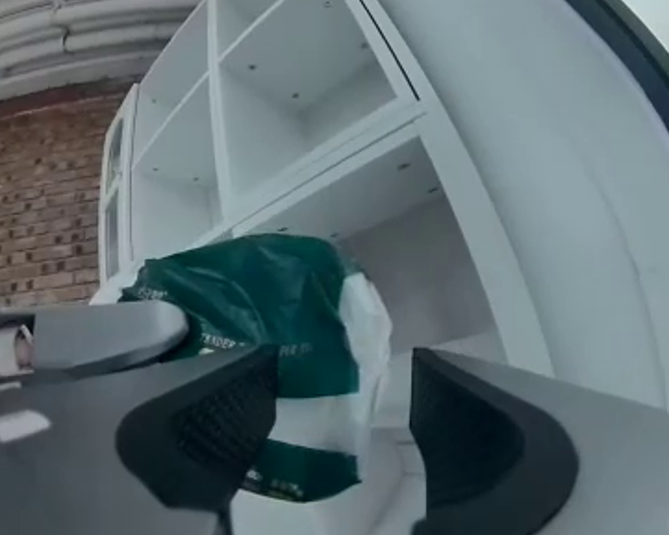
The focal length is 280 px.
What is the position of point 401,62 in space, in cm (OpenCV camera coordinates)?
(6.6, -20.1, 22.4)

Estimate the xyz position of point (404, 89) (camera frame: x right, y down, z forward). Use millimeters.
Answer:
(67, -165, 223)

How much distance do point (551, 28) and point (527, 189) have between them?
22.3cm

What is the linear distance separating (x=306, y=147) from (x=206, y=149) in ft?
0.910

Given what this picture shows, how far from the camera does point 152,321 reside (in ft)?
0.414

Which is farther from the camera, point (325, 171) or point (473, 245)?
point (325, 171)

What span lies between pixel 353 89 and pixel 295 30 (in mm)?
182

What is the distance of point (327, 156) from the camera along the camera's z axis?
0.275 meters

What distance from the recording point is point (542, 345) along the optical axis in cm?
18.1

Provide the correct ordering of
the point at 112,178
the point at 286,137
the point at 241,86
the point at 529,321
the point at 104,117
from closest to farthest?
the point at 529,321, the point at 241,86, the point at 286,137, the point at 112,178, the point at 104,117

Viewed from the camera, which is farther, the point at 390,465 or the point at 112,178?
the point at 112,178

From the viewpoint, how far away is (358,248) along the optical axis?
21.17 inches

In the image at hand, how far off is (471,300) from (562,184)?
23.0cm

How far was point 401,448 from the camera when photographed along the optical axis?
0.482 m

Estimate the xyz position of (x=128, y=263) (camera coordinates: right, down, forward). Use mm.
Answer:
(-481, 8, 581)

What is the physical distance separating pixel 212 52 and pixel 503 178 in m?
0.566

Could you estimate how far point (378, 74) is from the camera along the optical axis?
47.8 cm

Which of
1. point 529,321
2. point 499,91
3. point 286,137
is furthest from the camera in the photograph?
point 286,137

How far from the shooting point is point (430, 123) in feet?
0.701

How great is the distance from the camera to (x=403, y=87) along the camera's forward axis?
22.4 cm

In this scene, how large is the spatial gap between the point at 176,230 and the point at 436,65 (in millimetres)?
735

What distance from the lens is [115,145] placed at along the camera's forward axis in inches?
27.57

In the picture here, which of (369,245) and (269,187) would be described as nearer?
(269,187)
